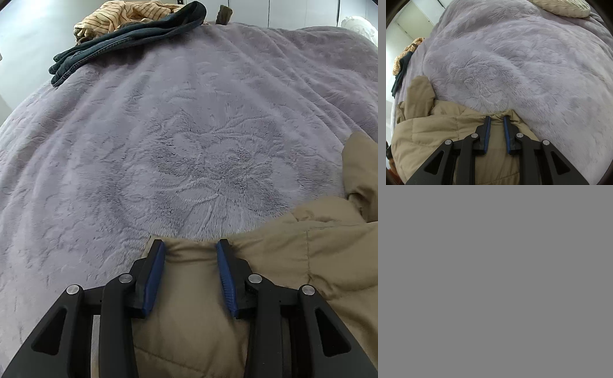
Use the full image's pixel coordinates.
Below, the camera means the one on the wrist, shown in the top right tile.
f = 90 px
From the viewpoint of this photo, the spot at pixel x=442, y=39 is 22.8 cm away.
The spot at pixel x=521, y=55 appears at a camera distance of 13.6 cm.
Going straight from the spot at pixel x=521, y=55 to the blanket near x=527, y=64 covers 2.6 cm.
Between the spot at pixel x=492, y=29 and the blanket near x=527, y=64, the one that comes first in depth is the blanket near x=527, y=64.
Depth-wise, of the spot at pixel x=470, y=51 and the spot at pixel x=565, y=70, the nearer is the spot at pixel x=565, y=70.
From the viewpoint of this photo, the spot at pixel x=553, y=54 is 11.9 cm away.
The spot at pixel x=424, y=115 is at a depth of 11.2 cm.
